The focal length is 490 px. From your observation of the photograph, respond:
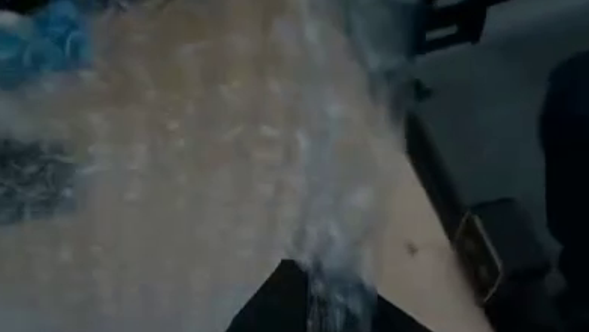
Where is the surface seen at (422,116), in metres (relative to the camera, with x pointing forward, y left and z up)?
(0.404, -0.102, 0.039)

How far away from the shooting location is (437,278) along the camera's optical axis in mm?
312

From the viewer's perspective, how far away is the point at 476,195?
34.7cm

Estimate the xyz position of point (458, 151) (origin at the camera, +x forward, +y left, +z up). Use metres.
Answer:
(0.379, -0.123, 0.010)

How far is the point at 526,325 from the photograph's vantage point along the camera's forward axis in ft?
0.881

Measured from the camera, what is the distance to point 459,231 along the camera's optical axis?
0.298 meters

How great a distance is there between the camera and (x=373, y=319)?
0.255ft

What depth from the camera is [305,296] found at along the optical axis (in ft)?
0.280

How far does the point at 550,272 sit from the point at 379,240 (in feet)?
0.346

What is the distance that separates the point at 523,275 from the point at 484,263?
23 millimetres

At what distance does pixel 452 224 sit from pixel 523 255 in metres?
0.078

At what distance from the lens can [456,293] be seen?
0.304 m

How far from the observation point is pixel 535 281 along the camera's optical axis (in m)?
0.257

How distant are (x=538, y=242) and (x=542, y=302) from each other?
0.031 metres
